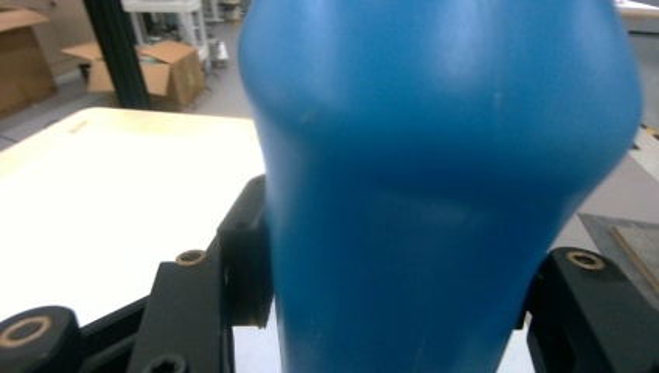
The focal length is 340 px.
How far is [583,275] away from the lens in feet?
0.216

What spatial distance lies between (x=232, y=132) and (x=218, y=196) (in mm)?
174

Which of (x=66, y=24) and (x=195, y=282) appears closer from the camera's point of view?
(x=195, y=282)

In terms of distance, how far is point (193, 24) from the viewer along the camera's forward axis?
2520 millimetres

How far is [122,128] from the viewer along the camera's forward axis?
48.7cm

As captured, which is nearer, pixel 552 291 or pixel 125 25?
pixel 552 291

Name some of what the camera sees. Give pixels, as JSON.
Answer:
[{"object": "blue bottle", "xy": [442, 187]}]

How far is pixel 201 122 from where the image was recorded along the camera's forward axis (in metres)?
0.515

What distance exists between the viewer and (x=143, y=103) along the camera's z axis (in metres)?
1.324

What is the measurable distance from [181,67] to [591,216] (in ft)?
7.541

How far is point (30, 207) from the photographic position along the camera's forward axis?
31.9 cm

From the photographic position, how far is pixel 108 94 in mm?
2337

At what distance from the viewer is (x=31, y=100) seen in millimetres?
2099

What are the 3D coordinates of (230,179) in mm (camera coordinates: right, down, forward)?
(-108, -8, 369)

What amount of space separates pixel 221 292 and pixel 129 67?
57.34 inches

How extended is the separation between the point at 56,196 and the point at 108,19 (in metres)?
1.104

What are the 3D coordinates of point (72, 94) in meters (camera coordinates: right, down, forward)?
(-1.783, -0.642, 2.313)

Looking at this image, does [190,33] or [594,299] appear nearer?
[594,299]
